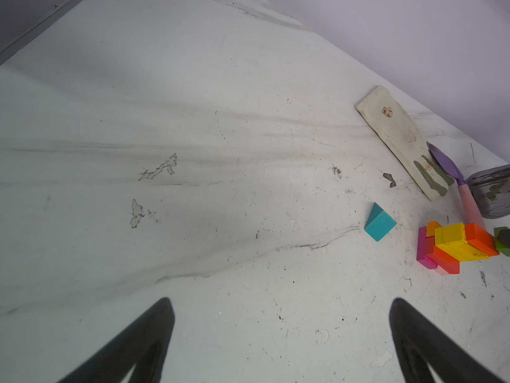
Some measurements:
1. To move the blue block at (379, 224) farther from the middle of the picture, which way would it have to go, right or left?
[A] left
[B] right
B
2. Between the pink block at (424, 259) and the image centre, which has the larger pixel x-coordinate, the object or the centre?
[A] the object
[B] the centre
A
